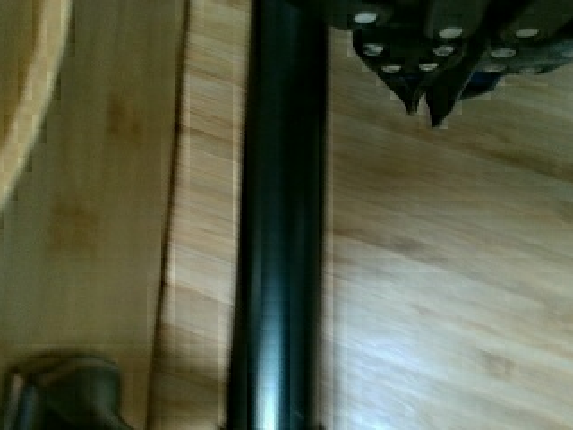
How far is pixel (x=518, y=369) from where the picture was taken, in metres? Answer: ~0.185 m
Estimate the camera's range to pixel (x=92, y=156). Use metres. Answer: ~0.148 m
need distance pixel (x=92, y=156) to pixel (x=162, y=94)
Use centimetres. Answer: ~5.8 cm
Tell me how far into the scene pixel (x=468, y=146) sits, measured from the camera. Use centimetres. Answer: ~20.1 cm
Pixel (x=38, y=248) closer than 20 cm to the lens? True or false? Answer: true
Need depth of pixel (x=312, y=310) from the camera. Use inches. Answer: ~5.1 in
